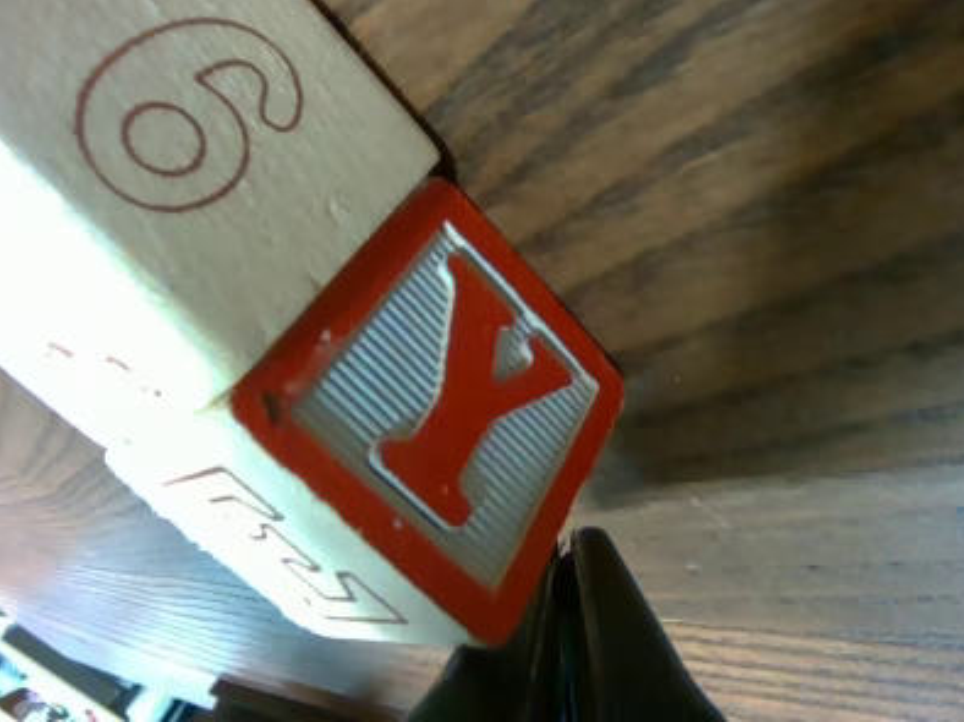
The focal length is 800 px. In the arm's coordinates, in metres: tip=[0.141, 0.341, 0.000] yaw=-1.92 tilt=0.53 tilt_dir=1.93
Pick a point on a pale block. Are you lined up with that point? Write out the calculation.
Pale block: pixel (106, 145)
Where the gripper would land: (589, 499)
Gap right in the picture ≈ -0.027 m
Gap up in the picture ≈ 0.060 m
Picture right, in the arm's axes = (cos(yaw), sin(yaw)) = (cos(-1.92), sin(-1.92)) = (-0.342, -0.940)
Picture up, in the arm's axes = (-sin(yaw), cos(yaw)) = (0.940, -0.342)
Move = gap right * picture right + gap up * picture up = -0.027 * (-0.342, -0.940) + 0.060 * (0.940, -0.342) = (0.066, 0.005) m
Target = tip + move = (0.141, 0.341) + (0.066, 0.005) = (0.207, 0.346) m
Length of the move = sqrt(0.066^2 + 0.005^2) = 0.066 m
Lined up (within 0.02 m)? 0.066 >= 0.02, so no
